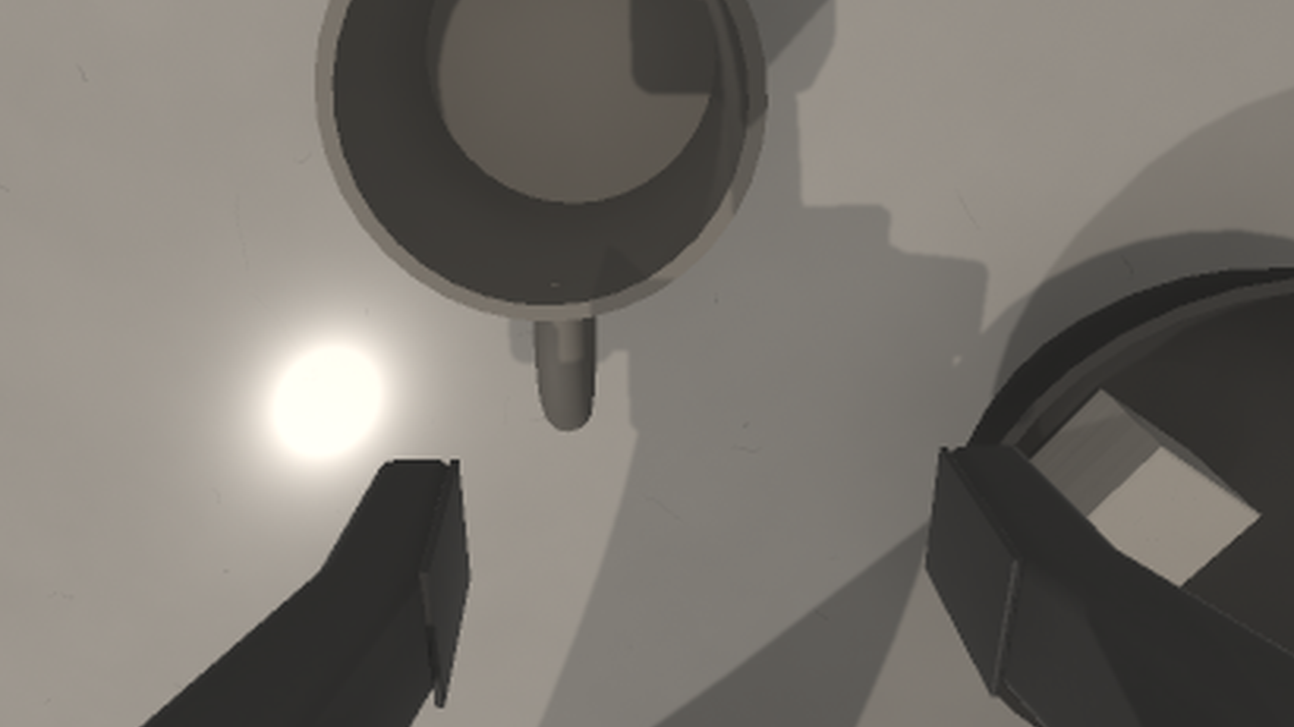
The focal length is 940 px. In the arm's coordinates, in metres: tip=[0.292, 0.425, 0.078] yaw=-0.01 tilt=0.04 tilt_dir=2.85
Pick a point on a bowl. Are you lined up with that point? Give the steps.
Bowl: pixel (1267, 432)
Going straight down, the gripper lands at: (668, 222)
Gap right in the picture ≈ 0.157 m
Gap up in the picture ≈ -0.057 m
Picture right, in the arm's axes = (cos(yaw), sin(yaw)) = (cos(-0.01), sin(-0.01)) = (1.000, -0.010)
Picture up, in the arm's axes = (-sin(yaw), cos(yaw)) = (0.010, 1.000)
Move = gap right · picture right + gap up · picture up = 0.157 · (1.000, -0.010) + (-0.057) · (0.010, 1.000) = (0.156, -0.059) m
New position = tip + move = (0.292, 0.425) + (0.156, -0.059) = (0.448, 0.366) m
Length of the move = √(0.156² + (-0.059)²) = 0.167 m
Lined up (within 0.02 m)? 0.167 ≥ 0.02, so no
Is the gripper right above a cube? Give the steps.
Cube: pixel (1144, 489)
Going straight down, the gripper lands at: (668, 222)
Gap right in the picture ≈ 0.110 m
Gap up in the picture ≈ -0.055 m
Picture right, in the arm's axes = (cos(yaw), sin(yaw)) = (cos(-0.01), sin(-0.01)) = (1.000, -0.010)
Picture up, in the arm's axes = (-sin(yaw), cos(yaw)) = (0.010, 1.000)
Move = gap right · picture right + gap up · picture up = 0.110 · (1.000, -0.010) + (-0.055) · (0.010, 1.000) = (0.109, -0.056) m
New position = tip + move = (0.292, 0.425) + (0.109, -0.056) = (0.401, 0.369) m
Length of the move = √(0.109² + (-0.056)²) = 0.123 m
Lined up (within 0.02 m)? 0.123 ≥ 0.02, so no
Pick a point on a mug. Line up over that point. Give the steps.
Mug: pixel (543, 99)
Going straight down, the gripper lands at: (668, 222)
Gap right in the picture ≈ -0.030 m
Gap up in the picture ≈ 0.033 m
Picture right, in the arm's axes = (cos(yaw), sin(yaw)) = (cos(-0.01), sin(-0.01)) = (1.000, -0.010)
Picture up, in the arm's axes = (-sin(yaw), cos(yaw)) = (0.010, 1.000)
Move = gap right · picture right + gap up · picture up = -0.030 · (1.000, -0.010) + 0.033 · (0.010, 1.000) = (-0.030, 0.033) m
New position = tip + move = (0.292, 0.425) + (-0.030, 0.033) = (0.262, 0.458) m
Length of the move = √((-0.030)² + 0.033²) = 0.045 m
Lined up before moving (within 0.02 m)? 0.045 ≥ 0.02, so no
